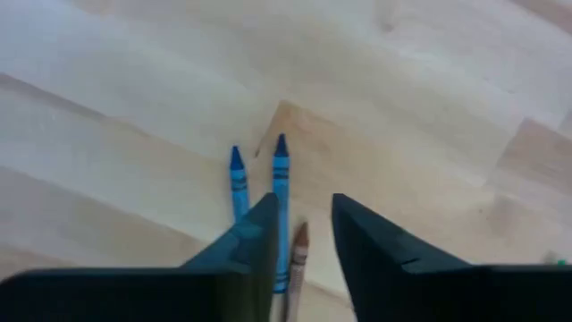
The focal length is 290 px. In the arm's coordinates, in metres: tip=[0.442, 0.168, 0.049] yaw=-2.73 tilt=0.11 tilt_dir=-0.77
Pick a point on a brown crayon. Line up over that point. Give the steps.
Brown crayon: at (298, 246)
Spot straight below the gripper: (307, 172)
Error right in the picture ≈ -0.005 m
Error up in the picture ≈ -0.044 m
Picture right, in the arm's axes = (cos(yaw), sin(yaw)) = (cos(-2.73), sin(-2.73)) = (-0.916, -0.400)
Picture up, in the arm's axes = (-sin(yaw), cos(yaw)) = (0.400, -0.916)
Move = error right * picture right + error up * picture up = -0.005 * (-0.916, -0.400) + (-0.044) * (0.400, -0.916) = (-0.013, 0.042) m
Goal = tip + move = (0.442, 0.168) + (-0.013, 0.042) = (0.429, 0.210) m
Length of the move = sqrt((-0.013)^2 + 0.042^2) = 0.044 m
Lined up to begin with (within 0.02 m)? 0.044 >= 0.02, so no
